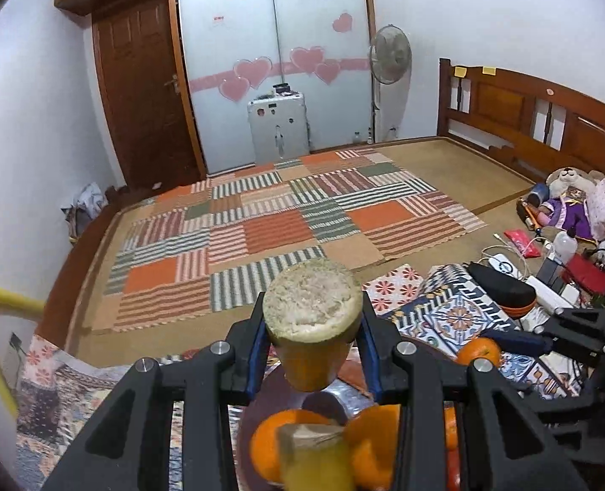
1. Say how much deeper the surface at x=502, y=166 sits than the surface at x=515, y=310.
Something like 645 mm.
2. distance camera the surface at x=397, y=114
Close to 1739 mm.
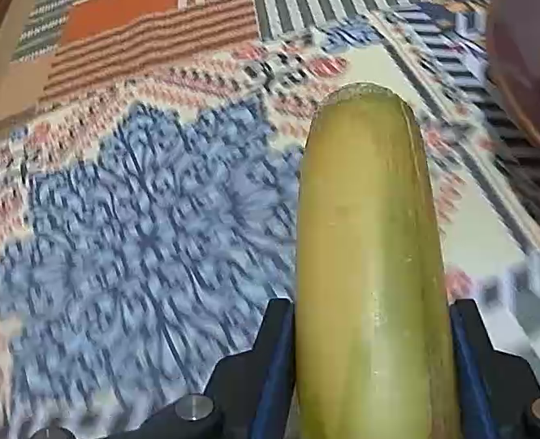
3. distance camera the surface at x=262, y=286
Close to 149 mm.
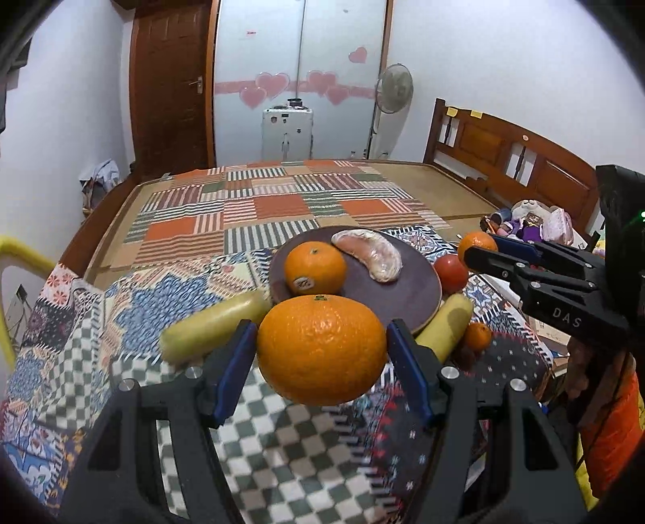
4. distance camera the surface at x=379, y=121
Close to 1903 mm.
